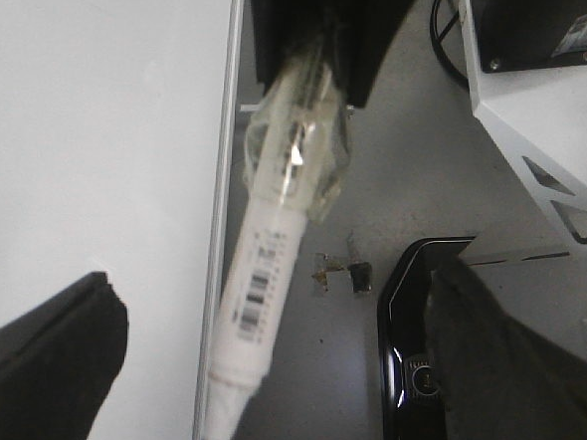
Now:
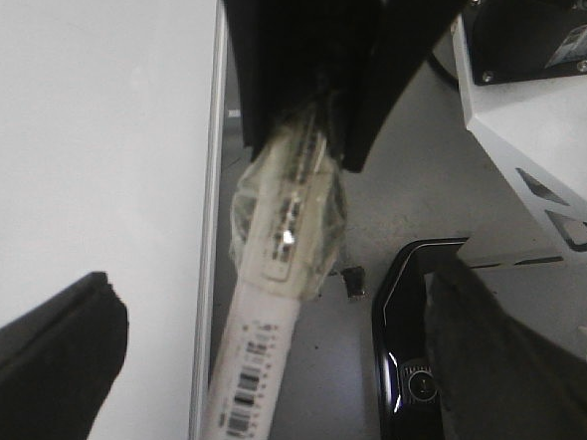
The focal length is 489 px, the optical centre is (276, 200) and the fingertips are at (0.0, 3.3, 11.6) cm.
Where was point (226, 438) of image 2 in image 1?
[238, 332]
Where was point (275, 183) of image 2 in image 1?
[285, 108]
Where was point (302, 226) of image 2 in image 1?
[310, 147]
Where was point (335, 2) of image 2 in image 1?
out of view
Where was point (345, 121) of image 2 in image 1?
[349, 57]
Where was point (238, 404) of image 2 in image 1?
[249, 302]
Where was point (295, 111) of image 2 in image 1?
[304, 42]
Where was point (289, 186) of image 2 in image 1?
[297, 111]
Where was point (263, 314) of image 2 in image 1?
[272, 223]
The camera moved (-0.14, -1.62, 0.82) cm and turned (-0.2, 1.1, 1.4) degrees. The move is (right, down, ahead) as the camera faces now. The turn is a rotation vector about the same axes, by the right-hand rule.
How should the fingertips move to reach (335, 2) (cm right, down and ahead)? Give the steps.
In image 1: out of view, so can't triangulate
Depth ≈ 10.4 cm
Right of the camera = (x − centre x) × depth / focal length = (335 − 276) × 10.4 / 489 = 1.3 cm
Down from the camera = (y − centre y) × depth / focal length = (2 − 200) × 10.4 / 489 = -4.2 cm
Offset = (right, down, depth) − fingertips = (1.3, -4.2, 10.4) − (0.0, 3.3, 11.6) = (1.3, -7.5, -1.2) cm
Between the fingers? no
